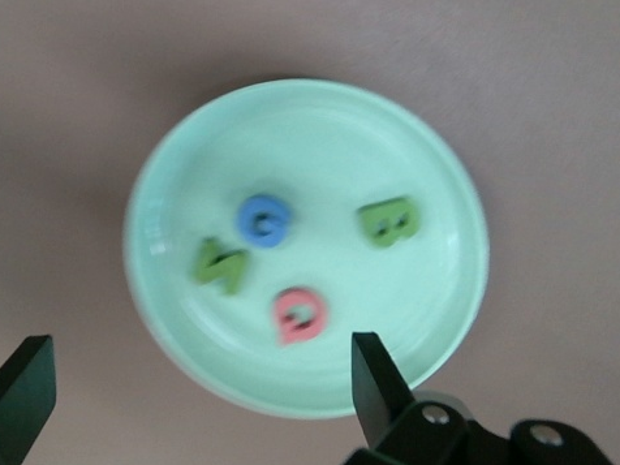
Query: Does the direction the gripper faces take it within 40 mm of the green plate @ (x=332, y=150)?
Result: No
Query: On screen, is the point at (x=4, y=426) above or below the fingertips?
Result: Below
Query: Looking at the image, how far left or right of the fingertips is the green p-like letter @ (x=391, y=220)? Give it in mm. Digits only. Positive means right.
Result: +99
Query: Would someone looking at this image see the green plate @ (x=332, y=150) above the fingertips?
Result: Yes
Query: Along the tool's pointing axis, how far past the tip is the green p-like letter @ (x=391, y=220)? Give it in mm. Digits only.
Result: 121
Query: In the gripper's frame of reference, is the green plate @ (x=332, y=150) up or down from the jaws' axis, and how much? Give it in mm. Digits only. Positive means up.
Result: +49
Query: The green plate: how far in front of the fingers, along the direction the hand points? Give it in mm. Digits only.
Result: 132
